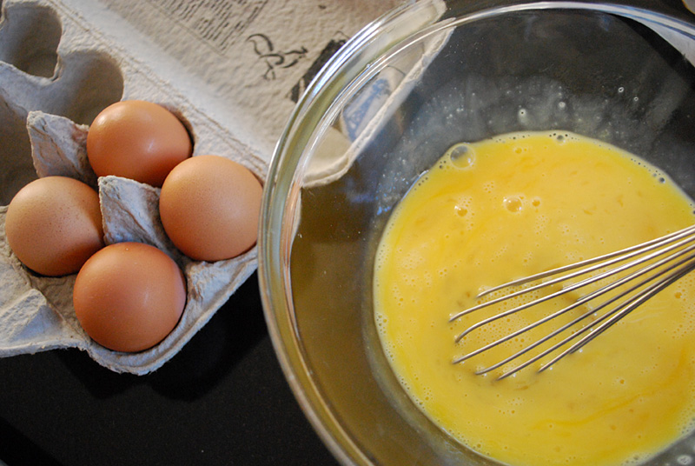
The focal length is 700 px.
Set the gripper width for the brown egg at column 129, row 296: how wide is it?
4.3 cm
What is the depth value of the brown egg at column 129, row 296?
27.5 cm
